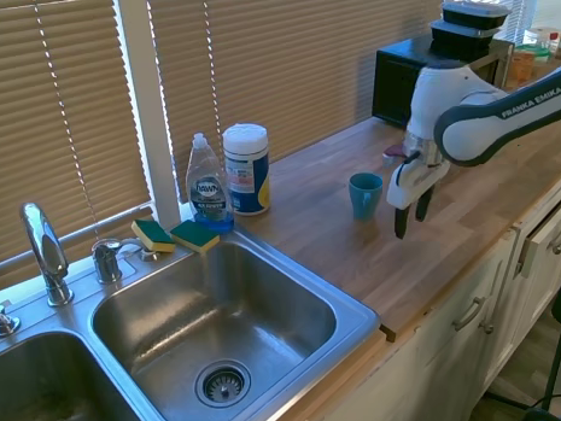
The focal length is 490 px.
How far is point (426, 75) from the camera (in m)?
0.831
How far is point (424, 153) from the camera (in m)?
0.882
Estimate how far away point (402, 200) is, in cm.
88.2
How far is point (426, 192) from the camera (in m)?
1.005
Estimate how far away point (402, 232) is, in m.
0.971
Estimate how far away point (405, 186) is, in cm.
87.0
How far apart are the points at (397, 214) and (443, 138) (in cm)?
23.5
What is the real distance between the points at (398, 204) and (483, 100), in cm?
23.1
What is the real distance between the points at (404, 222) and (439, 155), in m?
0.153
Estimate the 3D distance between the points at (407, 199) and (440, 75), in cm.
22.8
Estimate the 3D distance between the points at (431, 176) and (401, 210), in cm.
8.9
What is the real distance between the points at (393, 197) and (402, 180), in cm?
3.8
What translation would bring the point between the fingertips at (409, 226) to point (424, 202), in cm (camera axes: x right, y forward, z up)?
3.1, 0.3, 5.0
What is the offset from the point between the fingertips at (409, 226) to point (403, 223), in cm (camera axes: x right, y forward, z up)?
-2.7, -5.9, 1.0
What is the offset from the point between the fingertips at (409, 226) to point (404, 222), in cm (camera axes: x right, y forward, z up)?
-2.5, -6.2, 1.3
